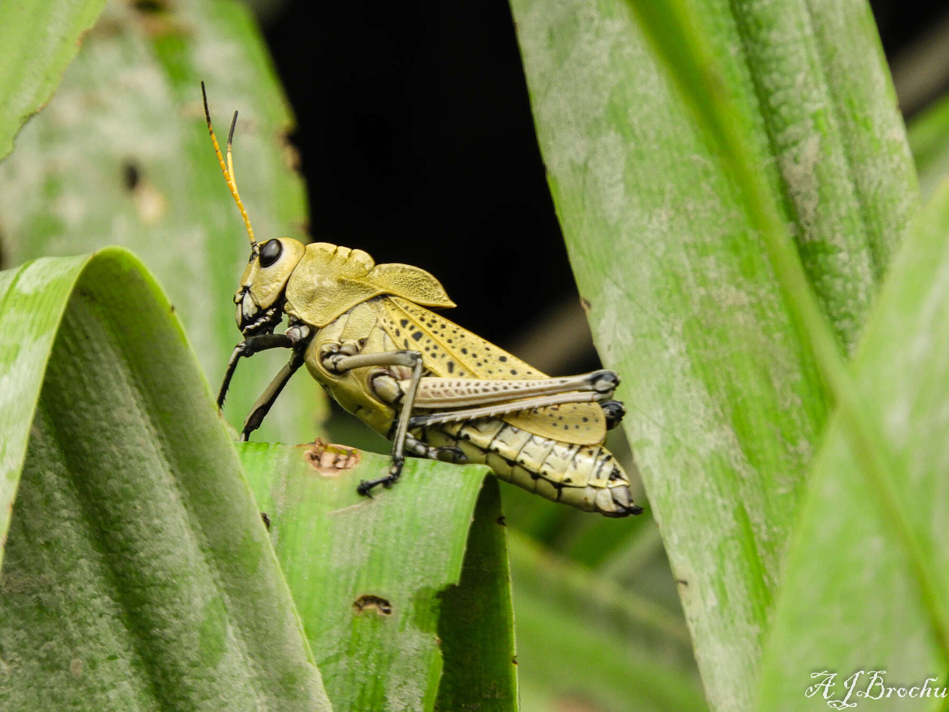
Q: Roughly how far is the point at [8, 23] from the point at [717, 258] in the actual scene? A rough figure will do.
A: roughly 3 in
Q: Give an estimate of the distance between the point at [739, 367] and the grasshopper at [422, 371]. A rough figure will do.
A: roughly 2 in
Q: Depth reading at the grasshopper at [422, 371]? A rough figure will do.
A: roughly 6 in
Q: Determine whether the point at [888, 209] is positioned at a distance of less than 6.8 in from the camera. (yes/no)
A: yes
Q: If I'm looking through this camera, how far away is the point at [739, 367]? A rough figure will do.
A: roughly 4 in
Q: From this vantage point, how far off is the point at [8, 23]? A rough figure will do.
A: roughly 4 in
